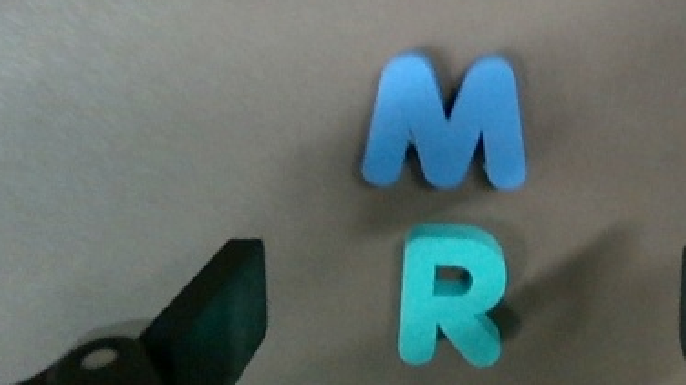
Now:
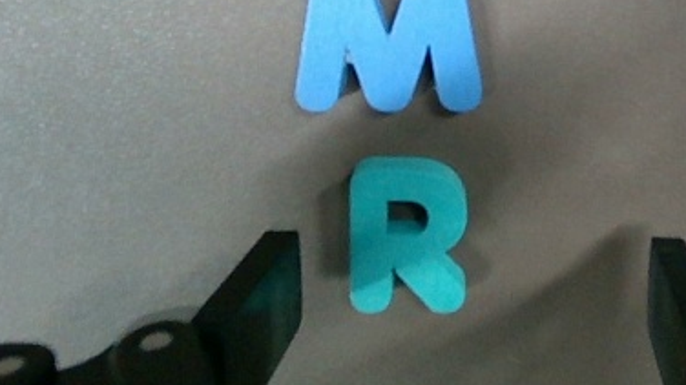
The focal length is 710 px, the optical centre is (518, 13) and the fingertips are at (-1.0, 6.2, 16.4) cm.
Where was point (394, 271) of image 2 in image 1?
[439, 327]
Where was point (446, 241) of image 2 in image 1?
[486, 302]
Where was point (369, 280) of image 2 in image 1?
[416, 335]
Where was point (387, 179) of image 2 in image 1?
[436, 245]
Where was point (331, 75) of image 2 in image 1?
[395, 154]
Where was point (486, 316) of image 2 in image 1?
[518, 370]
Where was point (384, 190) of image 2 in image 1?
[432, 255]
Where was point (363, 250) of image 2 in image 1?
[412, 308]
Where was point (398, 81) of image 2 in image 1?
[453, 160]
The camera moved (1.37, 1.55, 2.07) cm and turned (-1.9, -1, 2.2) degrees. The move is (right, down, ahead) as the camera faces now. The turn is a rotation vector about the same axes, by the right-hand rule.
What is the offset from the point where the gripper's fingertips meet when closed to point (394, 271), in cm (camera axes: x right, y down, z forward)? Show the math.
Same point in image 1: (439, 327)
Lens distortion: small
Without the rotation = (439, 327) rotated by (1.9, 1, -2.2) degrees = (464, 301)
Parallax in x = 464 - 394 = 70 px
Pixels from centre = 464 - 518 = -54 px
Depth = (focal length * move right - pixels from centre * move ahead) / parallax = (710 * 1.37 - (-54) * 2.07) / 70 = (972.7 - (-111.78)) / 70 = 1084.48 / 70 = 15.5 cm
Right of the camera = (x - centre x) * depth / focal length = (394 - 518) * 15.5 / 710 = -2.7 cm
Down from the camera = (y - centre y) * depth / focal length = (271 - 13) * 15.5 / 710 = 5.6 cm
Offset = (right, down, depth) - fingertips = (-2.7, 5.6, 15.5) - (-1.0, 6.2, 16.4) = (-1.7, -0.6, -0.9) cm
Is that point where the fingertips would close? yes
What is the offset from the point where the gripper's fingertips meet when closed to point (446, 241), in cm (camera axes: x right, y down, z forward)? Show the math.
Same point in image 1: (486, 302)
Lens distortion: small
Without the rotation = (486, 302) rotated by (1.9, 1, -2.2) degrees = (509, 276)
Parallax in x = 509 - 446 = 63 px
Pixels from centre = 509 - 518 = -9 px
Depth = (focal length * move right - pixels from centre * move ahead) / parallax = (710 * 1.37 - (-9) * 2.07) / 63 = (972.7 - (-18.63)) / 63 = 991.33 / 63 = 15.7 cm
Right of the camera = (x - centre x) * depth / focal length = (446 - 518) * 15.7 / 710 = -1.6 cm
Down from the camera = (y - centre y) * depth / focal length = (241 - 13) * 15.7 / 710 = 5.0 cm
Offset = (right, down, depth) - fingertips = (-1.6, 5.0, 15.7) - (-1.0, 6.2, 16.4) = (-0.6, -1.2, -0.7) cm
Is that point where the fingertips would close? maybe
